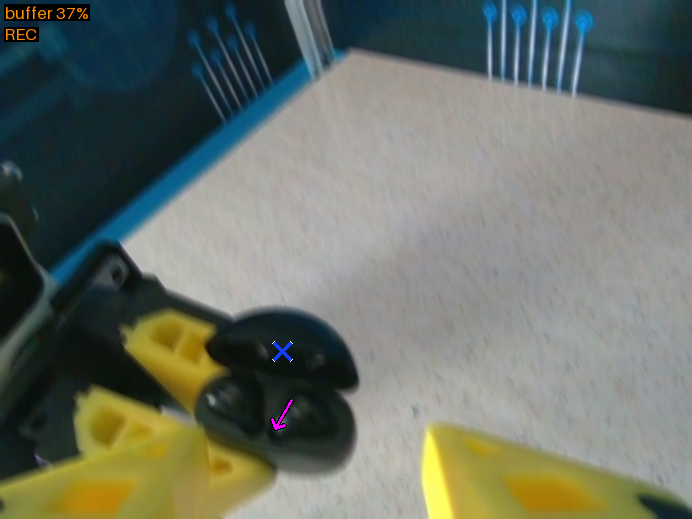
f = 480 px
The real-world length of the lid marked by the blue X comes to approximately 4.1 cm.
